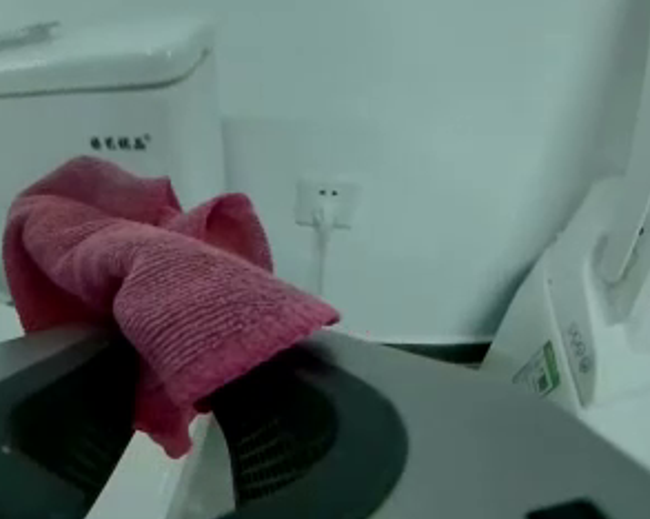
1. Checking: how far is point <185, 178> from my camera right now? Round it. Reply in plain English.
In this image, the depth of point <185, 178> is roughly 23 centimetres.
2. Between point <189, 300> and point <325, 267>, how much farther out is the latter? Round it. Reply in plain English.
The additional distance from the camera to point <325, 267>, beyond point <189, 300>, is 53 centimetres.
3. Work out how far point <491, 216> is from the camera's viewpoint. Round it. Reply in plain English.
The depth of point <491, 216> is 55 centimetres.
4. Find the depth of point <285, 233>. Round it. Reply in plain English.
Relative to the camera, point <285, 233> sits at a depth of 55 centimetres.
